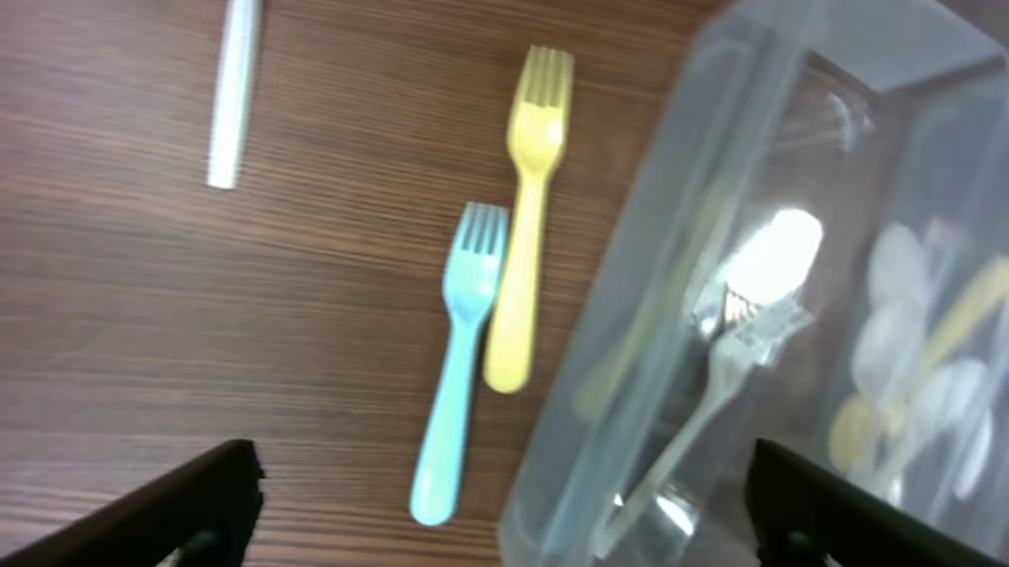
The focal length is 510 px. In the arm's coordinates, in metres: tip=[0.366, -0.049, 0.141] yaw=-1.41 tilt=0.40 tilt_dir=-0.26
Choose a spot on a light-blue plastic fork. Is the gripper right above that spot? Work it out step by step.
Light-blue plastic fork: pixel (467, 285)
Spot straight below the gripper: (448, 324)
Gap right in the picture ≈ 0.009 m
Gap up in the picture ≈ 0.019 m
Picture right, in the arm's axes = (cos(yaw), sin(yaw)) = (cos(-1.41), sin(-1.41)) = (0.160, -0.987)
Picture up, in the arm's axes = (-sin(yaw), cos(yaw)) = (0.987, 0.160)
Move = gap right · picture right + gap up · picture up = 0.009 · (0.160, -0.987) + 0.019 · (0.987, 0.160) = (0.020, -0.006) m
New position = tip + move = (0.366, -0.049) + (0.020, -0.006) = (0.386, -0.055) m
Length of the move = √(0.020² + (-0.006)²) = 0.021 m
Lined up (within 0.02 m)? 0.021 ≥ 0.02, so no
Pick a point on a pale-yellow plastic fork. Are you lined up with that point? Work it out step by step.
Pale-yellow plastic fork: pixel (541, 107)
Spot straight below the gripper: (448, 324)
Gap right in the picture ≈ 0.043 m
Gap up in the picture ≈ 0.102 m
Picture right, in the arm's axes = (cos(yaw), sin(yaw)) = (cos(-1.41), sin(-1.41)) = (0.160, -0.987)
Picture up, in the arm's axes = (-sin(yaw), cos(yaw)) = (0.987, 0.160)
Move = gap right · picture right + gap up · picture up = 0.043 · (0.160, -0.987) + 0.102 · (0.987, 0.160) = (0.108, -0.026) m
New position = tip + move = (0.366, -0.049) + (0.108, -0.026) = (0.474, -0.075) m
Length of the move = √(0.108² + (-0.026)²) = 0.111 m
Lined up (within 0.02 m)? 0.111 ≥ 0.02, so no
